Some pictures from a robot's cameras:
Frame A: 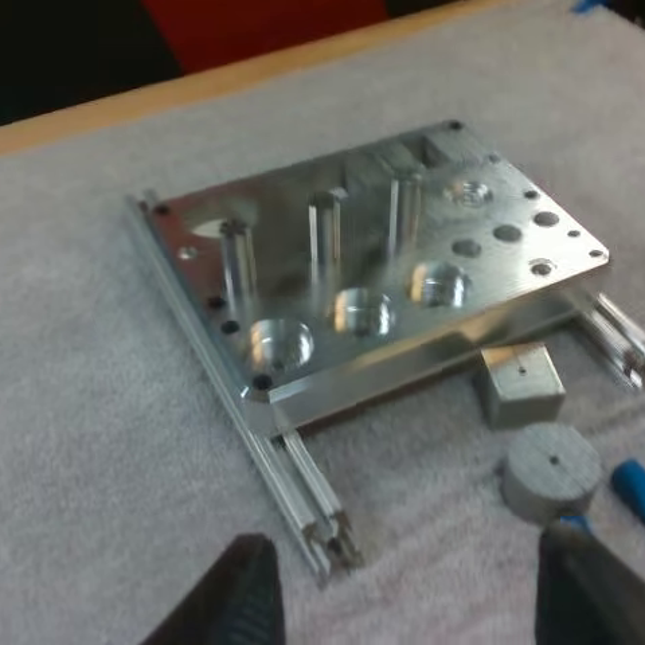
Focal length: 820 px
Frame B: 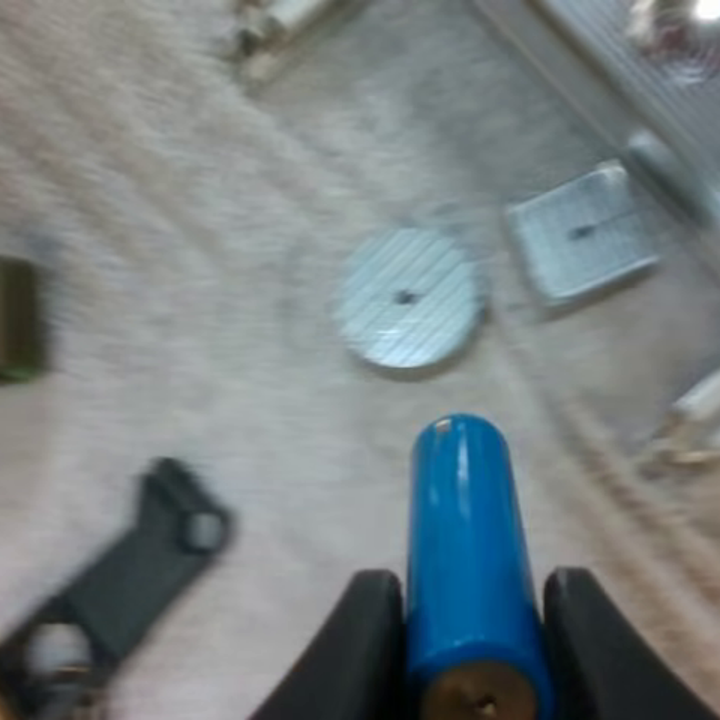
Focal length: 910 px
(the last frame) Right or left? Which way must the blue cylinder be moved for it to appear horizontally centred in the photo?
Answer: left
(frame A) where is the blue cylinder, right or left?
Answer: right
